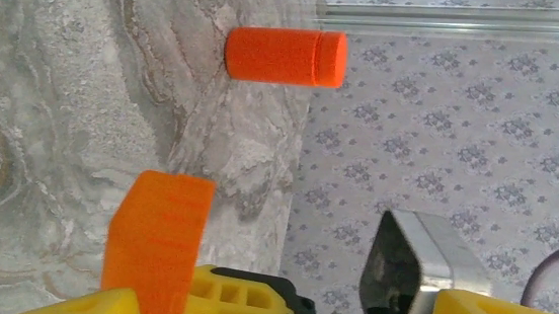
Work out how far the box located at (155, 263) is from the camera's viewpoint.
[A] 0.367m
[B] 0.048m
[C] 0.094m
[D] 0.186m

[C]

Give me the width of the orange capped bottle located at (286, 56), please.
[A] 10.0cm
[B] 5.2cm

[B]

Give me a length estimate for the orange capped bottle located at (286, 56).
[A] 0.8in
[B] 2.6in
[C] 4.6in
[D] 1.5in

[C]

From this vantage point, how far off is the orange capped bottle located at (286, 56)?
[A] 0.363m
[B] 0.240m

[A]

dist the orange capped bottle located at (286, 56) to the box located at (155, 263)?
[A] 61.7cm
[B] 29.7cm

[B]

